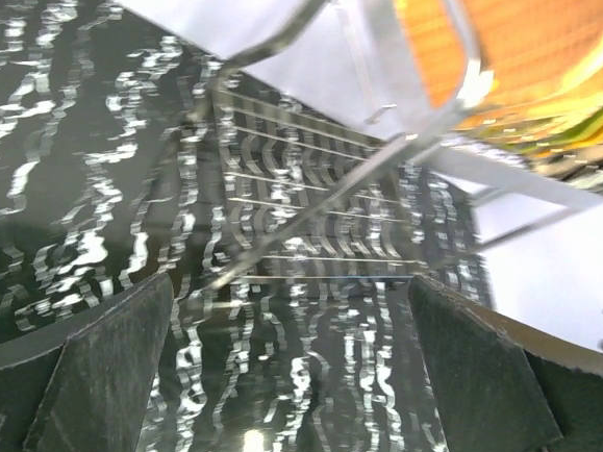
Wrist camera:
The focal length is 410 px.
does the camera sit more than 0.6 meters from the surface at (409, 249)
yep
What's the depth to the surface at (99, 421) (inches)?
around 3.6 inches
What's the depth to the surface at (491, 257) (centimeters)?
around 102.4 centimeters
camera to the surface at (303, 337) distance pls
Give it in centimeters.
around 59.7 centimeters
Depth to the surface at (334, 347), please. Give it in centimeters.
around 62.5 centimeters
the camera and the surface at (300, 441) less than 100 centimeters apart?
yep
